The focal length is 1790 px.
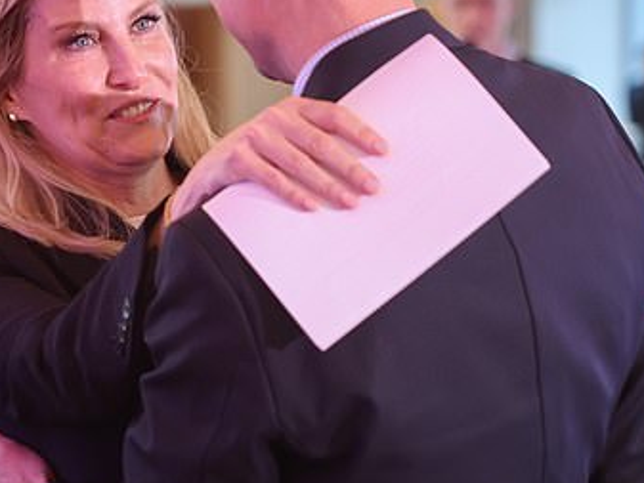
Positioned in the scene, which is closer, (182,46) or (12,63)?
(12,63)

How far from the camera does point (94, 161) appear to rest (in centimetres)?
186

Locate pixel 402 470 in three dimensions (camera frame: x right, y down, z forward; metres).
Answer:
(0.06, 0.18, 1.41)

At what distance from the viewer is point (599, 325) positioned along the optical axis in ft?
5.03

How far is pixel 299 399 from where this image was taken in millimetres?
1380

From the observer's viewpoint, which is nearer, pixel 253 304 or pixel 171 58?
pixel 253 304

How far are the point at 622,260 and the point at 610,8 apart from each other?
15.6 meters

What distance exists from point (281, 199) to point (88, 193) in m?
0.51

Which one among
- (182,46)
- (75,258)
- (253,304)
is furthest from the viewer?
(182,46)

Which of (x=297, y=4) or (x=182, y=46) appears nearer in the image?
(x=297, y=4)

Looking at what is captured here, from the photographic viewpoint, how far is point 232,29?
4.91ft

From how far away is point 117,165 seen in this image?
6.13 ft

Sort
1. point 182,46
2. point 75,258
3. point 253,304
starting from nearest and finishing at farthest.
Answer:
1. point 253,304
2. point 75,258
3. point 182,46

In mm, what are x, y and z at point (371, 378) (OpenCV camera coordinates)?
(38, 106, 1386)

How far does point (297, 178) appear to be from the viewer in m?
1.41

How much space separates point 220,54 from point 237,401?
14256mm

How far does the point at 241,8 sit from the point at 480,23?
4.79m

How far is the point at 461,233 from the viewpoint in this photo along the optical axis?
4.70 ft

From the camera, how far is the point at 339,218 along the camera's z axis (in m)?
1.41

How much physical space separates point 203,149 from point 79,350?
542 millimetres

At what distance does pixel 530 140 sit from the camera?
4.87ft

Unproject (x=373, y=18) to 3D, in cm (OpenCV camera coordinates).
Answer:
(4, -18, 147)

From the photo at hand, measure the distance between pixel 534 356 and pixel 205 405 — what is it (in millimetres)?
279
